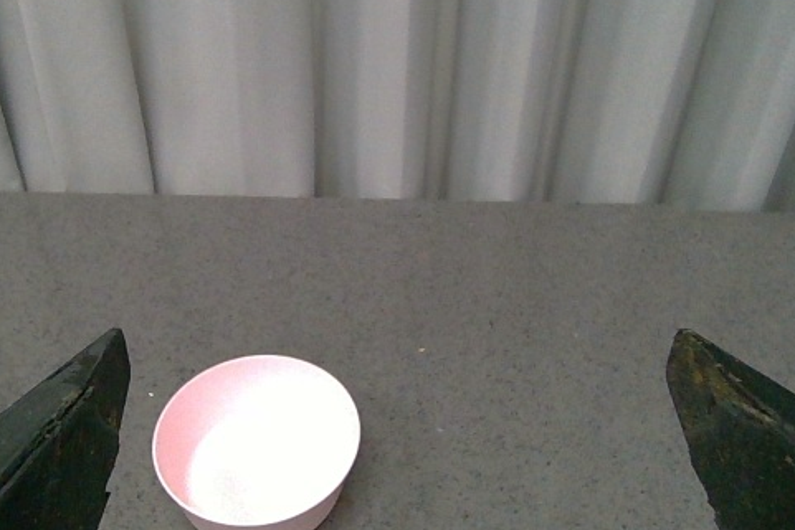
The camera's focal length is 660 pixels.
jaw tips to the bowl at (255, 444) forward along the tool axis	20.8 cm
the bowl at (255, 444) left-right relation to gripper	Left
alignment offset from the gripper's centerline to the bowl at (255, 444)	5.7 cm left; 27.7 cm down
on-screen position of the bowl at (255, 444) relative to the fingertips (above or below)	Below
